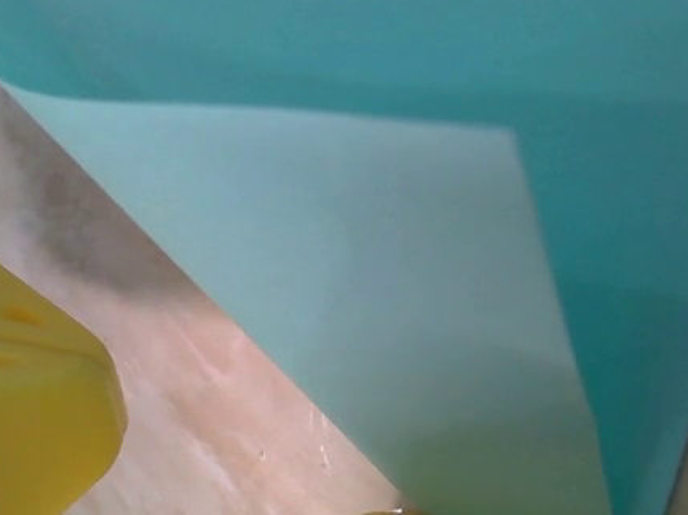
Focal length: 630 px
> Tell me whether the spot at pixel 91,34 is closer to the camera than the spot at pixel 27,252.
Yes.
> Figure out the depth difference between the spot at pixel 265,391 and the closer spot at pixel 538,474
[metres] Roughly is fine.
Approximately 0.03 m.
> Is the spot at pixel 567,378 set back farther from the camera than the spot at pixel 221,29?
No.
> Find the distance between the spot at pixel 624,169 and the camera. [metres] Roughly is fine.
Approximately 0.06 m.
